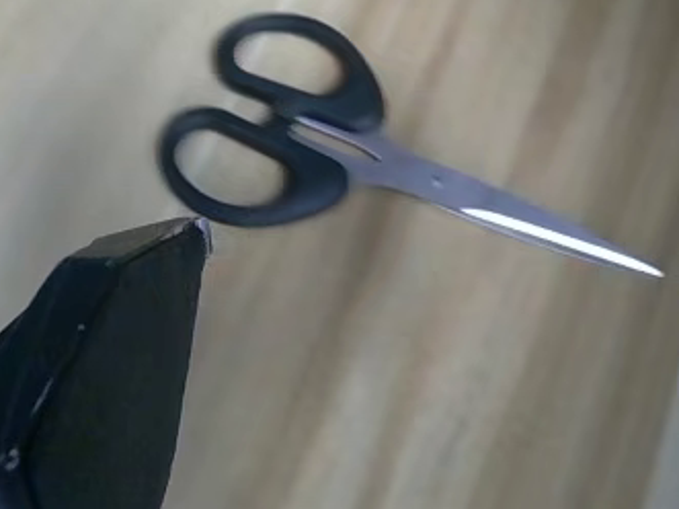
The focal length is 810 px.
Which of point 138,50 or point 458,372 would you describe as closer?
point 458,372

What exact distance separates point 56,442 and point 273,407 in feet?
0.44

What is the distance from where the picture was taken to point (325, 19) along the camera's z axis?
0.23m

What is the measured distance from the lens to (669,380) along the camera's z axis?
0.633 ft

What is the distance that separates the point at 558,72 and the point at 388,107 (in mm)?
49

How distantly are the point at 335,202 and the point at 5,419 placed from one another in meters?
0.15

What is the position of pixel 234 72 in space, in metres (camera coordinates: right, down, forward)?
(-0.029, -0.050, 0.225)

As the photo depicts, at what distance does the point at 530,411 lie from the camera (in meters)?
0.20

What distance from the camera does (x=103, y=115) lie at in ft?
0.75

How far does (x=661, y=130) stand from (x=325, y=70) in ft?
0.31

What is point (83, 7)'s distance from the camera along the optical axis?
0.24 metres

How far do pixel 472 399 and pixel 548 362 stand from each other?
0.02 meters

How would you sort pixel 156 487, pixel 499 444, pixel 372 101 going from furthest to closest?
pixel 372 101
pixel 499 444
pixel 156 487

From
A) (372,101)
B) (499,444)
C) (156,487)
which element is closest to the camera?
(156,487)

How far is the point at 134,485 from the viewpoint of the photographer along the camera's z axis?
0.08m

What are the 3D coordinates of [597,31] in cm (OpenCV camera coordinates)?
(7.4, -6.4, 22.4)

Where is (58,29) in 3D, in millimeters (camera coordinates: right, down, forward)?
(-81, -65, 236)

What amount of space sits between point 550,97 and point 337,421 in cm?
10.4

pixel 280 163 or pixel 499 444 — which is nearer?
pixel 499 444

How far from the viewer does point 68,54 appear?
23.4 cm

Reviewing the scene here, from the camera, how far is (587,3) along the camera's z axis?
22.7 centimetres

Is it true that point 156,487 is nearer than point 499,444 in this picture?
Yes

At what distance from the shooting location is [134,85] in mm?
230
